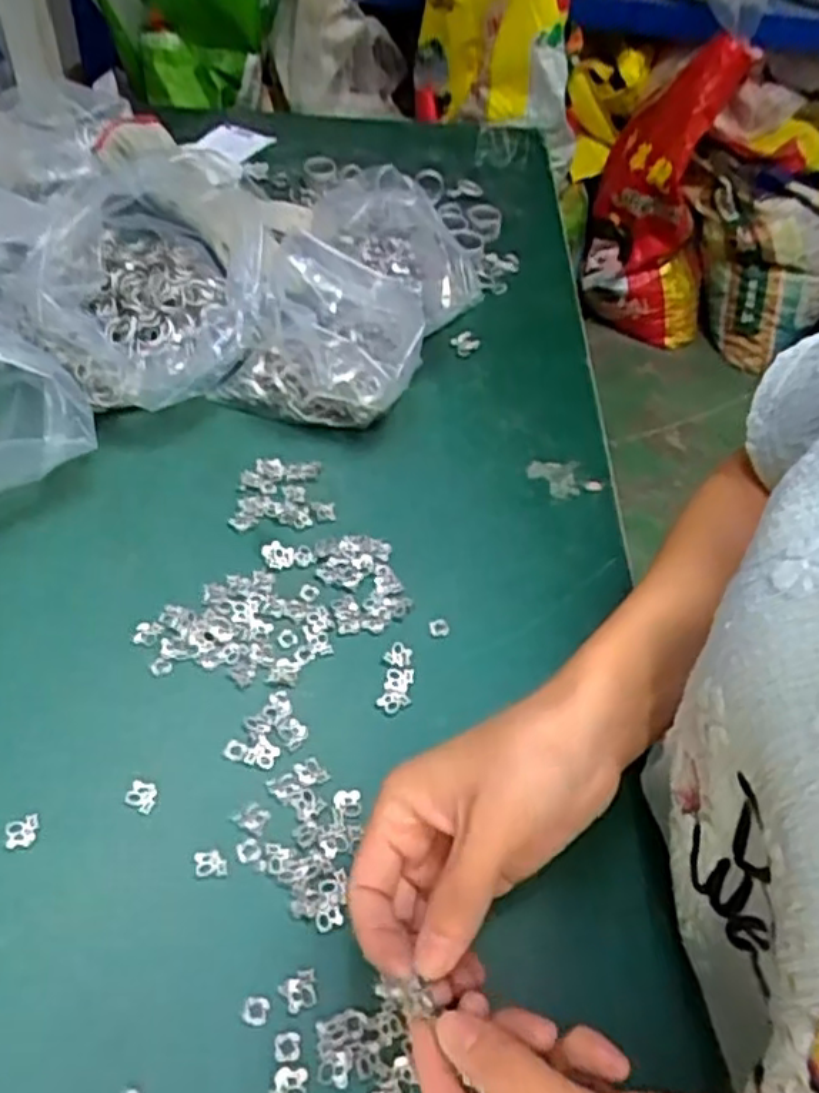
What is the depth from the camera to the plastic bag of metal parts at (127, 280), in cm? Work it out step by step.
Edges: (151, 152), (151, 411)
True span across the line of sight ≈ 16.5 cm
Span in the image = 411 - 152 = 259 px
Focal length ≈ 860 px
Distance from the camera = focal length · true span / span in the image = 860 · 16.5 / 259 = 54.8 cm
